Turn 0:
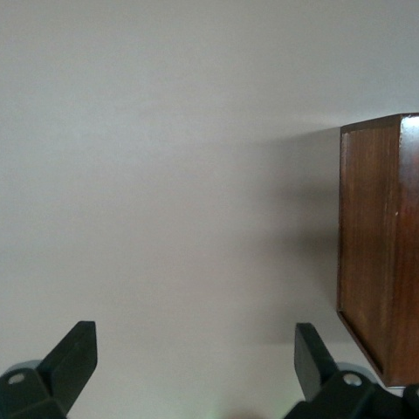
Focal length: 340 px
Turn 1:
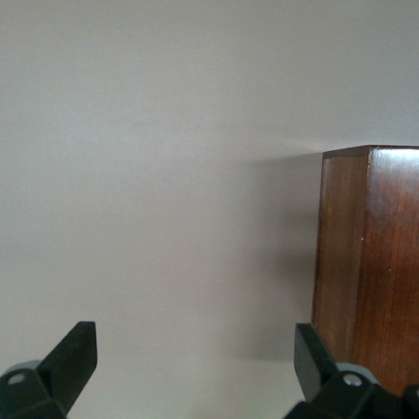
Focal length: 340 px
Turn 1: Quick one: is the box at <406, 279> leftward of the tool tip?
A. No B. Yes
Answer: A
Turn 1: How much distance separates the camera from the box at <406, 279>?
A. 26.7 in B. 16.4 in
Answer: B
